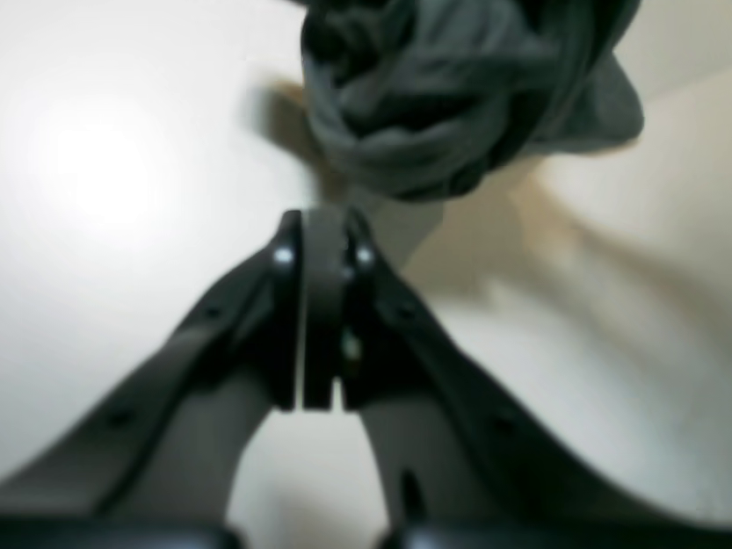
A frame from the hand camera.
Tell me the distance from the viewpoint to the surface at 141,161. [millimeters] 211mm from the camera.
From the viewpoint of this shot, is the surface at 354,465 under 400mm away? yes
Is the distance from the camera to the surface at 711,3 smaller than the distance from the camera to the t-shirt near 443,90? no
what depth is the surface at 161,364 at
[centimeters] It's roughly 7.0cm from the lens.
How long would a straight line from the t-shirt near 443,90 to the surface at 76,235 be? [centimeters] My estimate is 15.7cm.
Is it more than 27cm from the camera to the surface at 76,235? no
